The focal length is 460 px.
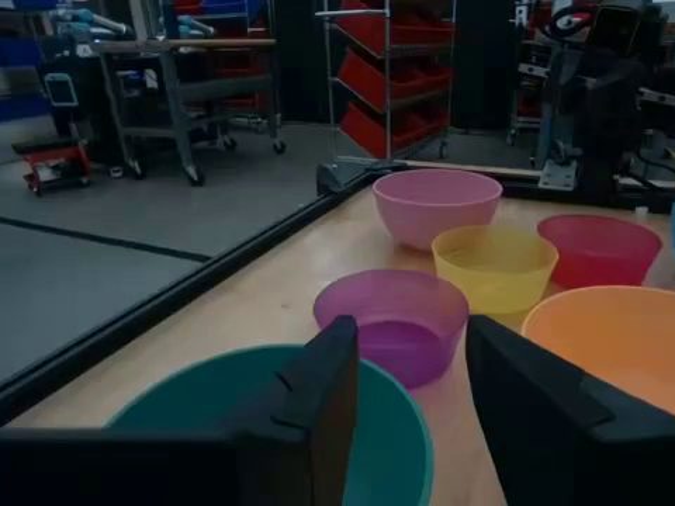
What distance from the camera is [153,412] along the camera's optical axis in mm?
237

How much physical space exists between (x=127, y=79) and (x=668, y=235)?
3.918 metres

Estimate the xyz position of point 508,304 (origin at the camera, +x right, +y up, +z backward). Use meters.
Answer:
(0.157, -0.047, -0.404)

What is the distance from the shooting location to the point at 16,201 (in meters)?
3.327

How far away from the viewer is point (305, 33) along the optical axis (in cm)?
451.0

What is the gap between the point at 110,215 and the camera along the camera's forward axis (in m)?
2.947

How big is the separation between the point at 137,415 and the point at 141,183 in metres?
3.673

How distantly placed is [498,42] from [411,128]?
1.117m

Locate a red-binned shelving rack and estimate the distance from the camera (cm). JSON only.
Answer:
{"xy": [393, 70], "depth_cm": 331.6}

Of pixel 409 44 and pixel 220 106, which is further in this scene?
pixel 220 106

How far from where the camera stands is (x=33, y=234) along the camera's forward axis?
9.036ft

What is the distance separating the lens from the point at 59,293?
6.852 ft

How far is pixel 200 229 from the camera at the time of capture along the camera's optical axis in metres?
2.665

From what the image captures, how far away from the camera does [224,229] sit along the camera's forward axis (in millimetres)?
2638

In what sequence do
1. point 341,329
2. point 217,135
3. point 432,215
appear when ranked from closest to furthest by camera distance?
1. point 341,329
2. point 432,215
3. point 217,135

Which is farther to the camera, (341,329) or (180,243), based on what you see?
(180,243)

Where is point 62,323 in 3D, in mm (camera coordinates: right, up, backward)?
(-1068, -278, -1856)

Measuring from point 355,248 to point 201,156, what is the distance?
4.081 meters
